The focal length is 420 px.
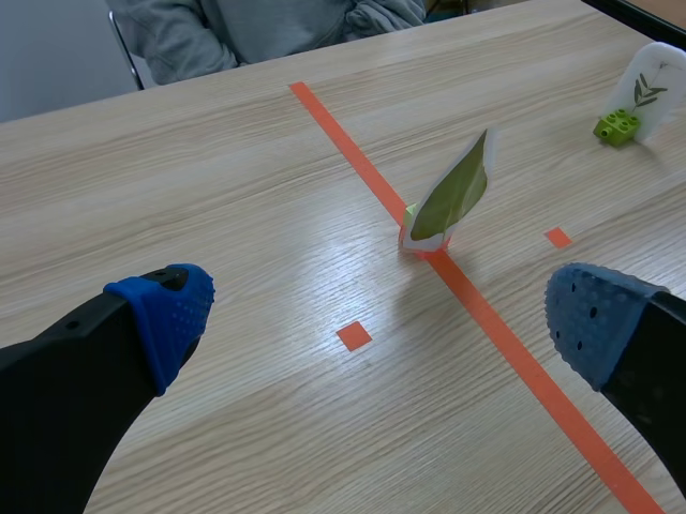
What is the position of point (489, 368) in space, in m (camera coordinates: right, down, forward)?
(0.104, 0.076, 0.308)

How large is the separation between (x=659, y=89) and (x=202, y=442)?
1.670ft

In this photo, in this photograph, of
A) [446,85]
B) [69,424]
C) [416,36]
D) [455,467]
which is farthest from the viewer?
[416,36]

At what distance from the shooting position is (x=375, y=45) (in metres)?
0.543

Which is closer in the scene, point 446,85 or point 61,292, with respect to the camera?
point 61,292

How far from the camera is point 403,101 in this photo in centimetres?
48.1

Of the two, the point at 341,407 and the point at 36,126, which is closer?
the point at 341,407

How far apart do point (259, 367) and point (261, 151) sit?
0.227 m

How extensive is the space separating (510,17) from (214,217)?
522 millimetres

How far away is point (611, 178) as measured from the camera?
42.4 centimetres

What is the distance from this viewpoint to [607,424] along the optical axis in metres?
0.288

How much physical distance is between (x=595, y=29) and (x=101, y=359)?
735 millimetres

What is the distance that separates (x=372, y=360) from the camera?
30.8 centimetres

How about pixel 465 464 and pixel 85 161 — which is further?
pixel 85 161

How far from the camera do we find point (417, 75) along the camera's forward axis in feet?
1.674

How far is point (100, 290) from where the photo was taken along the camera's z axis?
332mm

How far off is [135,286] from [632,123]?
512mm

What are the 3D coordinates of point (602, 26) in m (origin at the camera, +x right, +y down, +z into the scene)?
(0.365, -0.341, 0.594)

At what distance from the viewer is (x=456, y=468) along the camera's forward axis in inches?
10.61

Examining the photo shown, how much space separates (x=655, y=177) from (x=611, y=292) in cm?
44.0

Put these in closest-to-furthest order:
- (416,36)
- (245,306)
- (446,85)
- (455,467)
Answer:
(455,467) → (245,306) → (446,85) → (416,36)

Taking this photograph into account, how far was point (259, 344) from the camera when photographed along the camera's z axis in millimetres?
312

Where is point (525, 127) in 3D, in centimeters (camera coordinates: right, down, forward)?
(19.8, -15.1, 46.2)
